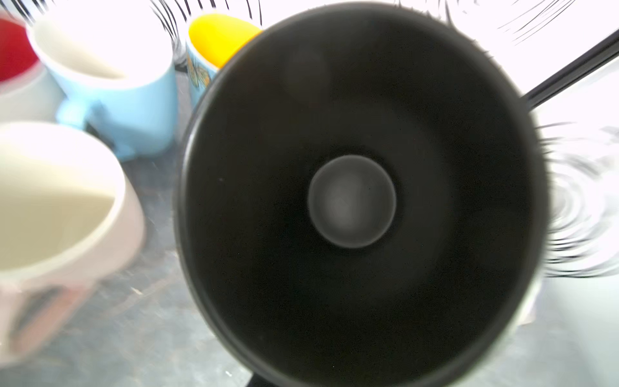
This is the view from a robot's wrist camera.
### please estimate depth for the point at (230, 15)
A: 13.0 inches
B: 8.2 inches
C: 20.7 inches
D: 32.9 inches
B

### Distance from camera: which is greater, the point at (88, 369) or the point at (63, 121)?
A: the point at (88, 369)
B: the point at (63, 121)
A

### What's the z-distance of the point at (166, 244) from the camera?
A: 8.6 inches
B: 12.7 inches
A

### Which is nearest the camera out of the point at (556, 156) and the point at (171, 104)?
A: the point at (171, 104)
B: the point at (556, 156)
A

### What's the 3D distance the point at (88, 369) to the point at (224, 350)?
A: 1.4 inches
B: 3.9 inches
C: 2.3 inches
B

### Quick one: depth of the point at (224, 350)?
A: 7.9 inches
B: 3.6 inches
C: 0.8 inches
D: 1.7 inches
A

